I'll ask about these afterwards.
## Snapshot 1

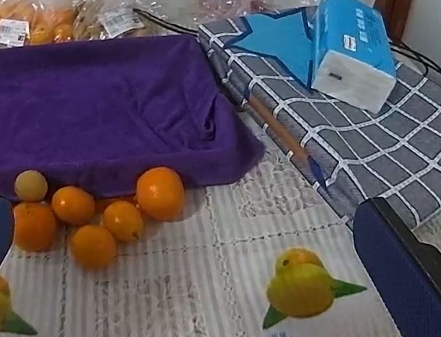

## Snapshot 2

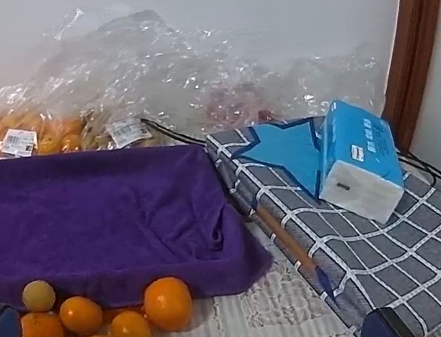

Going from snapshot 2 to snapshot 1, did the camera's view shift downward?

Yes.

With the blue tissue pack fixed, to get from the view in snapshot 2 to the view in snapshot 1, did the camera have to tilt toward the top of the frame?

No.

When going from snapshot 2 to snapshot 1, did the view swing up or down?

Down.

